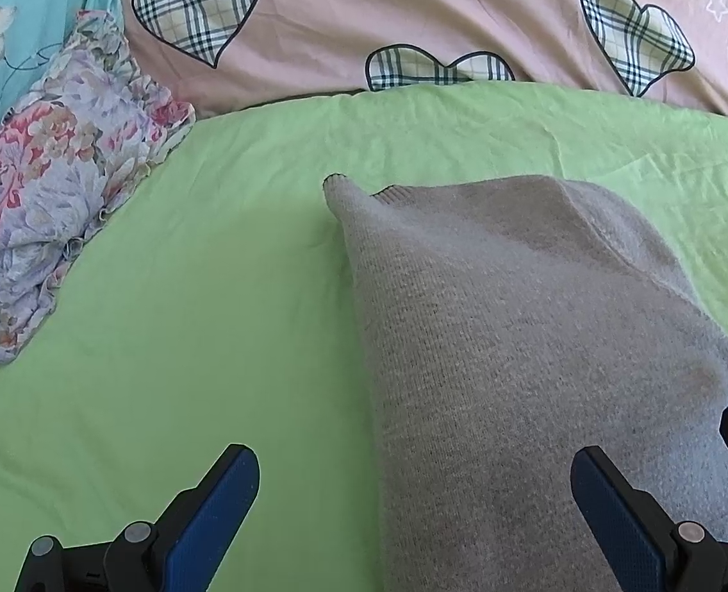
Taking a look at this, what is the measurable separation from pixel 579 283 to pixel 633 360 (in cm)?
5.4

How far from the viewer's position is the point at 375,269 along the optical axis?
0.209 metres

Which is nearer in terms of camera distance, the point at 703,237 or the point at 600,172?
the point at 703,237

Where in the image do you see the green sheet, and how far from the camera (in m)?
[198, 302], 0.289 m

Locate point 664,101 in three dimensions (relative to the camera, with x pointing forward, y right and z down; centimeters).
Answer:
(42.9, 45.1, -32.6)

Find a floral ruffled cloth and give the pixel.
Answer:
(38, 186)

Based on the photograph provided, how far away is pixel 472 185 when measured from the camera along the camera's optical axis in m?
0.284

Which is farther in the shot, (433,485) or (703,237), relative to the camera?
(703,237)

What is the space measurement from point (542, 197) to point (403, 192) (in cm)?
11.0

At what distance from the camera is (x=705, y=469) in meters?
0.114

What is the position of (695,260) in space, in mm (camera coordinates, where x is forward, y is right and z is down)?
(267, 301, -43)

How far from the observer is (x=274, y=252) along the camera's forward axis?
312 millimetres

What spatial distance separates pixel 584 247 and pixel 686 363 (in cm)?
9.9

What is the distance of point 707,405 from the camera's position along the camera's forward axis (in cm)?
12.9

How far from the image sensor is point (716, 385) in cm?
13.5

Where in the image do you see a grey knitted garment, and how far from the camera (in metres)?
(524, 380), 0.149 metres

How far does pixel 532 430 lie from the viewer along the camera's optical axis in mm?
136

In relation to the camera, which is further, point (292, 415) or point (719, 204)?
point (719, 204)

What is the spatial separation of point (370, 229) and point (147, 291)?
209 millimetres

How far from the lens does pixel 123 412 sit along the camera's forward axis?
228 mm
